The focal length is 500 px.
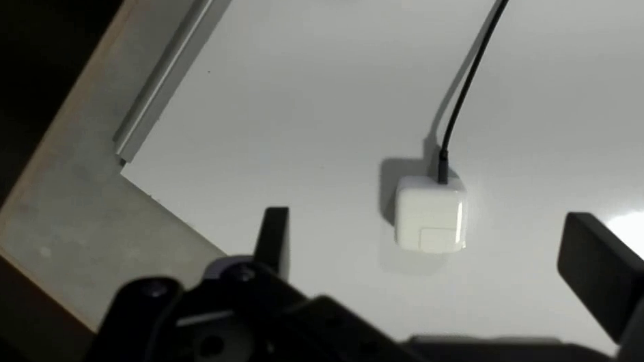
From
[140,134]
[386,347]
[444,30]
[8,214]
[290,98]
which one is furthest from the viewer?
[8,214]

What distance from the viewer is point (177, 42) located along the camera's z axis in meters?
0.347

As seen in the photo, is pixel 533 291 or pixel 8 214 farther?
pixel 8 214

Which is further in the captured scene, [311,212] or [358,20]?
[311,212]

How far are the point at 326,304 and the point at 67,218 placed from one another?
15.15 inches

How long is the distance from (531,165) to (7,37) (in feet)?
4.081

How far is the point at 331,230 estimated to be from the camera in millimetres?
375

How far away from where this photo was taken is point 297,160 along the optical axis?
0.364m

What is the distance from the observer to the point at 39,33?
1.150m

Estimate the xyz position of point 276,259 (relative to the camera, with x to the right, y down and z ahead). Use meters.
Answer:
(-0.011, 0.019, 0.126)

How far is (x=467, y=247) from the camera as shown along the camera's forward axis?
358mm

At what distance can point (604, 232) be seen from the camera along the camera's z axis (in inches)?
5.42

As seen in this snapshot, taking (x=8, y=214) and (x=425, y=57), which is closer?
(x=425, y=57)

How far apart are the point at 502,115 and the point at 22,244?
0.402 metres

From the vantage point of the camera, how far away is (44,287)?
0.448 metres

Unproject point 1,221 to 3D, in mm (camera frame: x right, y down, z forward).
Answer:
(-275, 35, 440)

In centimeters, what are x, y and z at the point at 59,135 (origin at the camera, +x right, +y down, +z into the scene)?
(-20.3, -3.5, 39.4)

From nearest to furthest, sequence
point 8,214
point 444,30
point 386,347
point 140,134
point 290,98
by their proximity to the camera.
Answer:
point 386,347 → point 444,30 → point 290,98 → point 140,134 → point 8,214

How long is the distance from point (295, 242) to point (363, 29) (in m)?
0.165

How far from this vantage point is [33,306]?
4.554 feet

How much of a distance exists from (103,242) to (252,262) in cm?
34.3

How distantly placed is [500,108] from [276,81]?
0.152 meters

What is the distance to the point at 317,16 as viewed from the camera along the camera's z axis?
33.0 cm
